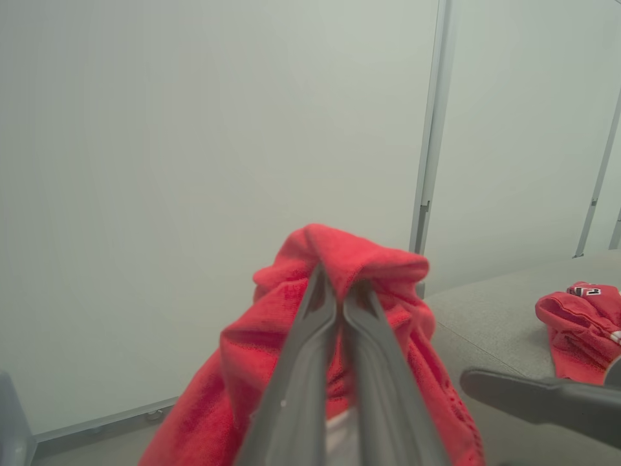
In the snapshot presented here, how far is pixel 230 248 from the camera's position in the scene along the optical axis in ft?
2.317

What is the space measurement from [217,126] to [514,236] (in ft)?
3.685

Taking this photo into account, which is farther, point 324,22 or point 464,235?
point 464,235

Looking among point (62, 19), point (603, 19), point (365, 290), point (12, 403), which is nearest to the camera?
point (365, 290)

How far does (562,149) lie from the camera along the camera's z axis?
1.116 metres

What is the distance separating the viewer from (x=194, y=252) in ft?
2.219

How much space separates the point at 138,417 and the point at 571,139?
1690 millimetres

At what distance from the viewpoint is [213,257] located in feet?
2.279

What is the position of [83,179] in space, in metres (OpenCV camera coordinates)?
(-0.381, -0.090, 0.567)

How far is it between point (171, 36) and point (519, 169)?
1.090m

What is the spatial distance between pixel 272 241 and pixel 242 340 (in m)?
0.660

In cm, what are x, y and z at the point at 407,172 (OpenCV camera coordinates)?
(27.2, -16.8, 86.4)

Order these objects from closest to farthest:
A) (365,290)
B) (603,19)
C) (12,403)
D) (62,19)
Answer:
(365,290), (62,19), (12,403), (603,19)

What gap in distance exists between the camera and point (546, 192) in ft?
3.784

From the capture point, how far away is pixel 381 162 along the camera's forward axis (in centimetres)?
81.9

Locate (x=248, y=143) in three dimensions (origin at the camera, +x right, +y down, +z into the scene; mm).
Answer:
(-125, -181, 666)

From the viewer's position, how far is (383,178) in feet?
2.737

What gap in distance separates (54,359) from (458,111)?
110.2cm

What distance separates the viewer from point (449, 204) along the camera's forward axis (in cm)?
95.5

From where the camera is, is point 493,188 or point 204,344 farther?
point 493,188

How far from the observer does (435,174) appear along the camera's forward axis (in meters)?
0.896

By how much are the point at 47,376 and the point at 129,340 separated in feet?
0.497

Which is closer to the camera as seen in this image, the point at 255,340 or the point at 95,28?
the point at 255,340
